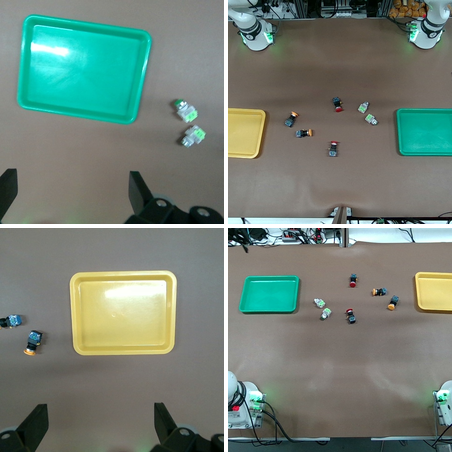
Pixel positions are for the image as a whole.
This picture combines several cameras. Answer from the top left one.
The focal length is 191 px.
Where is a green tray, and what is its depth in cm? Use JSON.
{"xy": [84, 68], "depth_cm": 52.8}
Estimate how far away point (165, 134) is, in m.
0.56
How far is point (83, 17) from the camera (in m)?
0.50
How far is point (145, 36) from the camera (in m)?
0.49
